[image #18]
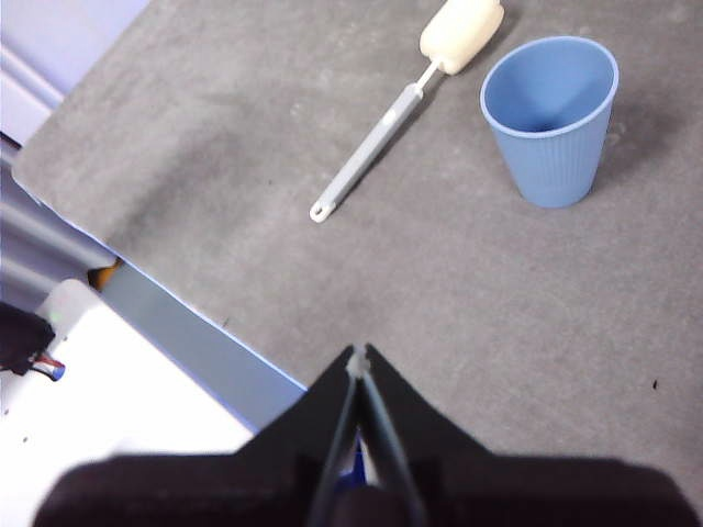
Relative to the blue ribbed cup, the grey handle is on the left in the image.
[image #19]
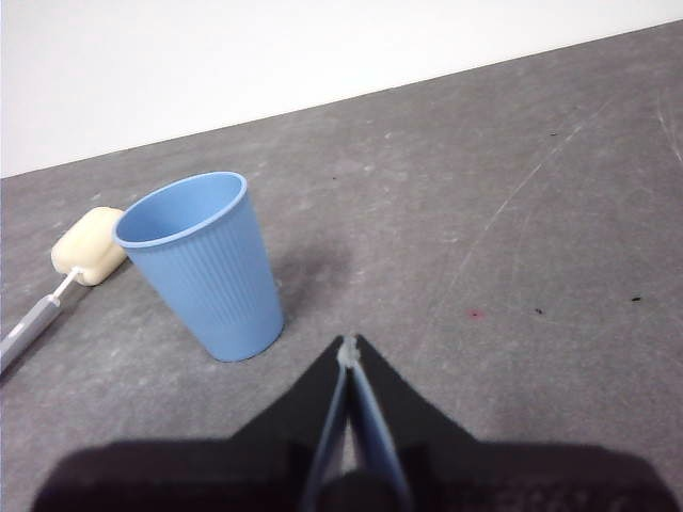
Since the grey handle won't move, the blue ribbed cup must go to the left in the image to meet it.
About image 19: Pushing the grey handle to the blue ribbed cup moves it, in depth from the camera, closer
